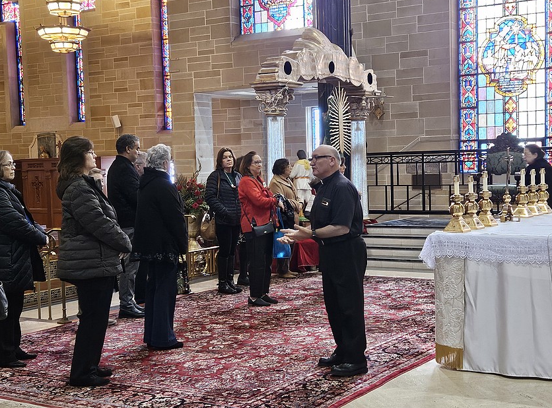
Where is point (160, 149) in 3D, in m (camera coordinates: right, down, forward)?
(-0.79, -0.37, 5.06)

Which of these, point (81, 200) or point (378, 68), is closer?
point (81, 200)

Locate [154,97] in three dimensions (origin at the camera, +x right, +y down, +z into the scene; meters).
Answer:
(-2.50, -2.19, 15.14)

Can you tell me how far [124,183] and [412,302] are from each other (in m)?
2.84

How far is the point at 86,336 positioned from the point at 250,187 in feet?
9.00

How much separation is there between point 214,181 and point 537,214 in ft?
9.92

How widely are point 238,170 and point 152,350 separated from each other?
2.36 m

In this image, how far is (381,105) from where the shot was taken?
528 inches

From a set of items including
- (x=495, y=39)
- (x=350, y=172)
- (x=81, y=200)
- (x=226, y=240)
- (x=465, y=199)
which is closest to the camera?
(x=81, y=200)

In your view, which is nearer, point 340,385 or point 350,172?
point 340,385

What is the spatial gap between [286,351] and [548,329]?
1.74 m

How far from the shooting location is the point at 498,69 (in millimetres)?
12778

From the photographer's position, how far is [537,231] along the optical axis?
458 cm

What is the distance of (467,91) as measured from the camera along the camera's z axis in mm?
13056

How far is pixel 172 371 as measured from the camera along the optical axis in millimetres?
4649

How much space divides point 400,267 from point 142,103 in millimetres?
8027

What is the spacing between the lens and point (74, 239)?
4.23 m

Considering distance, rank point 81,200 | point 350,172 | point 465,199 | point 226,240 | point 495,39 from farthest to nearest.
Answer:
point 495,39
point 350,172
point 226,240
point 465,199
point 81,200

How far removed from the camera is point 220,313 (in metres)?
6.48

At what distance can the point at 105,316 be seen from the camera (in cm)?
431

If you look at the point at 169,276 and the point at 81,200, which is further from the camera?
the point at 169,276

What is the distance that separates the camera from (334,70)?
31.7 ft

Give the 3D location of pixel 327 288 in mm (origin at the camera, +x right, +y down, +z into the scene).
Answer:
(318, 522, 4537)
